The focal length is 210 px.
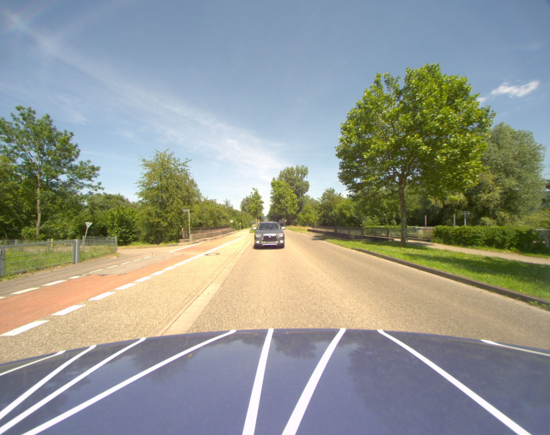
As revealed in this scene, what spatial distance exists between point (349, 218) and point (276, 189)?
1106 inches

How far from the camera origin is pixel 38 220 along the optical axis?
24.0 meters

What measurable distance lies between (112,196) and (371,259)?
41808mm

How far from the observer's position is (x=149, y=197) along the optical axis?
2019 cm

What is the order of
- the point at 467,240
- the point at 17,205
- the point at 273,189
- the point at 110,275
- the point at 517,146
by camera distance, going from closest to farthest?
1. the point at 110,275
2. the point at 467,240
3. the point at 17,205
4. the point at 517,146
5. the point at 273,189

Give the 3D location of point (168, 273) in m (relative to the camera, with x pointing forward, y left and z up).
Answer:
(7.38, 3.77, -1.97)

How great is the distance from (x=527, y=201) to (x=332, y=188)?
49824mm

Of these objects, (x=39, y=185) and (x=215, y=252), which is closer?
(x=215, y=252)

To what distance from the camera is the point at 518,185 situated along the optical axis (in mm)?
25471

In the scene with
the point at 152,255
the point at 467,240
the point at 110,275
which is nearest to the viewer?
the point at 110,275

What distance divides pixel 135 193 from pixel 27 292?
587 inches

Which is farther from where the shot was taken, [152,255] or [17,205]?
[17,205]

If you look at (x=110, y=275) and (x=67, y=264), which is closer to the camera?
(x=110, y=275)

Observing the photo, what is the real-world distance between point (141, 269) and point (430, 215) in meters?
41.4

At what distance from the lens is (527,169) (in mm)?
25305

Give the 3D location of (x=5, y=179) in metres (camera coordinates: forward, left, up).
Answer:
(20.99, 27.19, 3.75)

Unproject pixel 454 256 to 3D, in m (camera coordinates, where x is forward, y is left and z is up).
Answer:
(12.76, -10.56, -2.30)

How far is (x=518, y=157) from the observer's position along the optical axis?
25028 mm

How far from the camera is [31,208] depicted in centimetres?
2185

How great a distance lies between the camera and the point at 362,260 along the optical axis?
9.79 metres

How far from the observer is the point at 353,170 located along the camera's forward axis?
16398mm

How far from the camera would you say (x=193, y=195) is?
23.0 metres

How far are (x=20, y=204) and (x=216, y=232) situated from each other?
72.9ft
